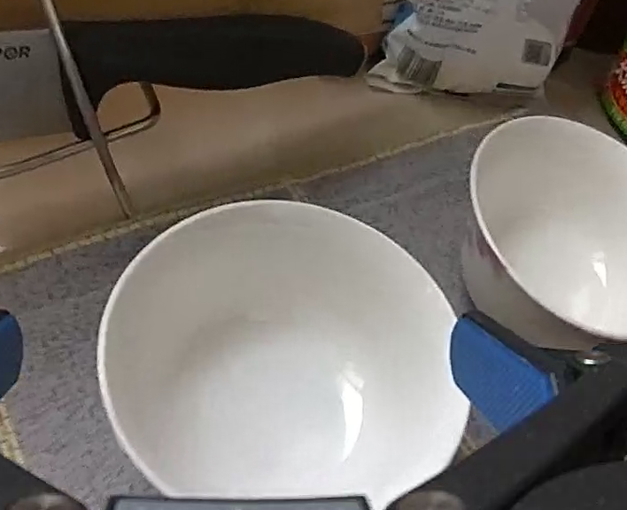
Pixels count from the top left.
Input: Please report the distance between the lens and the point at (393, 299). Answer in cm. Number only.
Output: 22.2
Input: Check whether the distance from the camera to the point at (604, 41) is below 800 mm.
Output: yes
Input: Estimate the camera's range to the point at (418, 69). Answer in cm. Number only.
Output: 34.6
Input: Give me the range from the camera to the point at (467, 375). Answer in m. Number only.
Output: 0.132
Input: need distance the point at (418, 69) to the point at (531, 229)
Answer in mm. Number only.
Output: 110
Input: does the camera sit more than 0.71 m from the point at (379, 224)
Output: no
